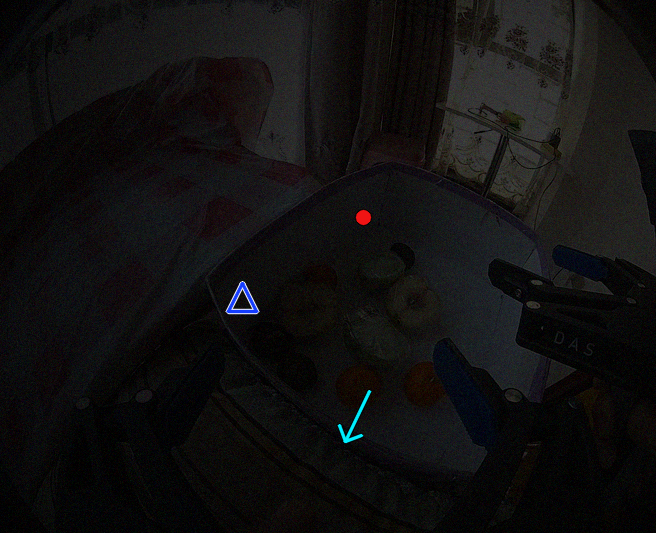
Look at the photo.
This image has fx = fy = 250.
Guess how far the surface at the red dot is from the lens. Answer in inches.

roughly 13.9 inches

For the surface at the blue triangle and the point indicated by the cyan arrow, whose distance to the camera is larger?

the surface at the blue triangle

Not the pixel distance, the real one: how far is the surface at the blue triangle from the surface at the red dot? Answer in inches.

roughly 8.3 inches

